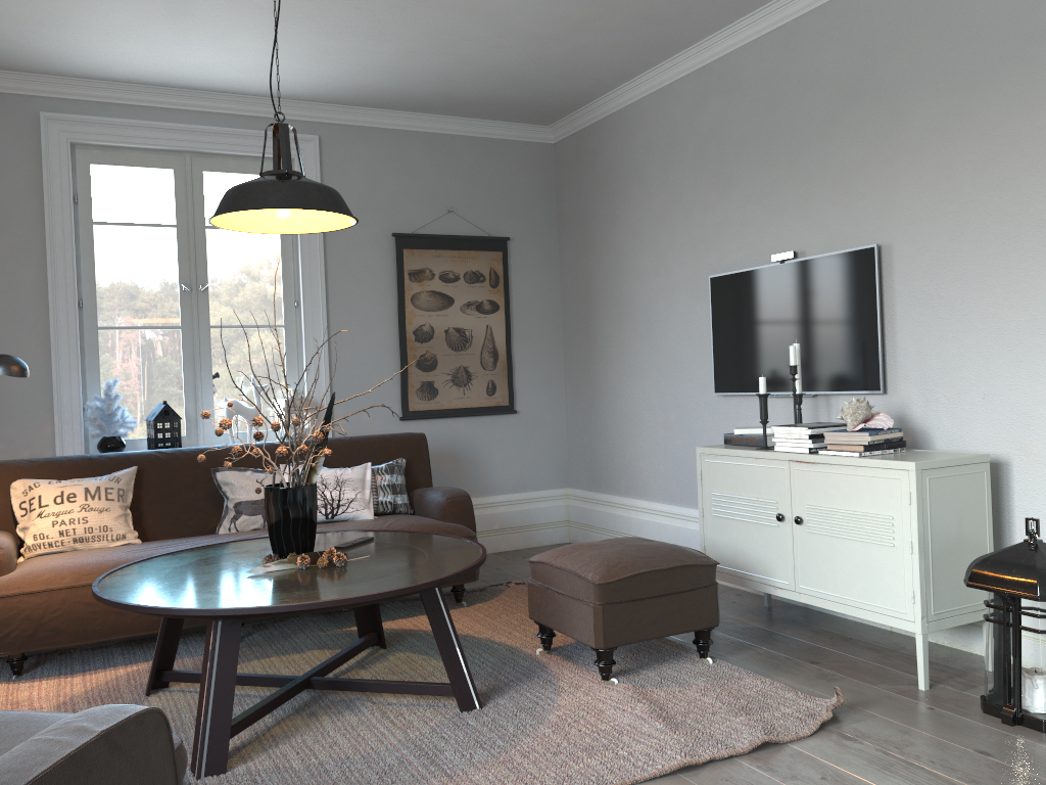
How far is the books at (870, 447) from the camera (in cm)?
339.5
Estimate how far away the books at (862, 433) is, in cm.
338.5
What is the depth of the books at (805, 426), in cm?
359.8
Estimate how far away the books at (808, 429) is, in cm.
359.1
